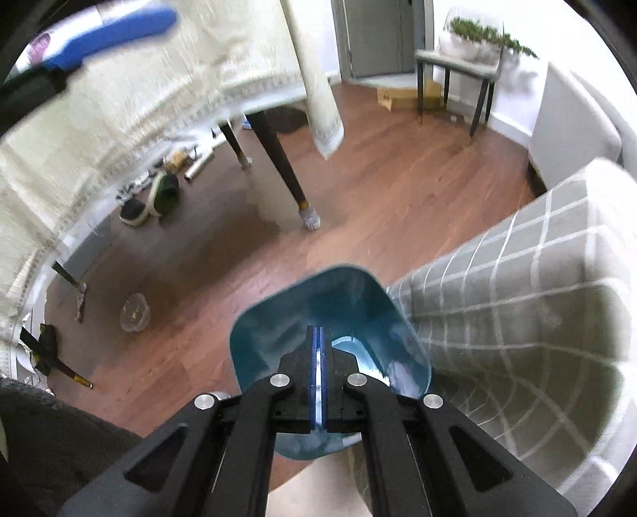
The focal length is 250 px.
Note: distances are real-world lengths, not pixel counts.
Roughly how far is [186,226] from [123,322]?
0.455m

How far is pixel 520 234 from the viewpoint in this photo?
13.2 centimetres

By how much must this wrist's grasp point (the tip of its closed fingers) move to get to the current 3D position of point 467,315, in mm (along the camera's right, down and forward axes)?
(122, 3, 43)

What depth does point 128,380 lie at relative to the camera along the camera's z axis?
21.80 inches

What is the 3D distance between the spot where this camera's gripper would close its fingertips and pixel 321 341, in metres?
0.022

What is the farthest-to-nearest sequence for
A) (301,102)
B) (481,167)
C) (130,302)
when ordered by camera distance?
(481,167), (130,302), (301,102)

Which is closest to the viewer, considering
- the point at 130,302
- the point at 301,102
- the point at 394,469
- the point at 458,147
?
the point at 394,469

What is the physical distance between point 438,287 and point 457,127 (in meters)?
1.369

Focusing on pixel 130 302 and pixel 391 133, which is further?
pixel 391 133

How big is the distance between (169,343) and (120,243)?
70.9 centimetres

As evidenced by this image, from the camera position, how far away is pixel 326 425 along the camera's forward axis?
6.7cm

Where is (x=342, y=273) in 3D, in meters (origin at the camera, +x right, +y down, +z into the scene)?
(0.036, 0.006, 0.352)

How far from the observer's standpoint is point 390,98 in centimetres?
124.4

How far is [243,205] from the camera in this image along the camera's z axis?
0.882 meters

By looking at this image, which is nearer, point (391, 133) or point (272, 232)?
point (272, 232)

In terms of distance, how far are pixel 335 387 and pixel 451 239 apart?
0.737m

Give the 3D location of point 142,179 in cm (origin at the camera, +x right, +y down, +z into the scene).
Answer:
(-102.3, -51.9, 108.8)

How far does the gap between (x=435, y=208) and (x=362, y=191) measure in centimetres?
26.4

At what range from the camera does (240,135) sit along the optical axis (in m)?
1.263

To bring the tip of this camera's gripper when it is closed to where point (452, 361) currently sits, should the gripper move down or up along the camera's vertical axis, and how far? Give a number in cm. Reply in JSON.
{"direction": "down", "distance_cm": 5.4}

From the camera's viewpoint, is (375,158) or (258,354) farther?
(375,158)

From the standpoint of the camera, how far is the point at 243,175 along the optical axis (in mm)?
998

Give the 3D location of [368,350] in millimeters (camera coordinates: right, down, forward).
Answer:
(117, 189, 533)

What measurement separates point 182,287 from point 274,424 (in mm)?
778

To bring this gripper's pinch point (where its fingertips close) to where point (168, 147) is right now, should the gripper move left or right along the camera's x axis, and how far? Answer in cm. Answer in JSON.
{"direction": "left", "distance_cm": 23.6}

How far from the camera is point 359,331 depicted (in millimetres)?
537

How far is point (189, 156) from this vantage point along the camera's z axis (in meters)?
1.196
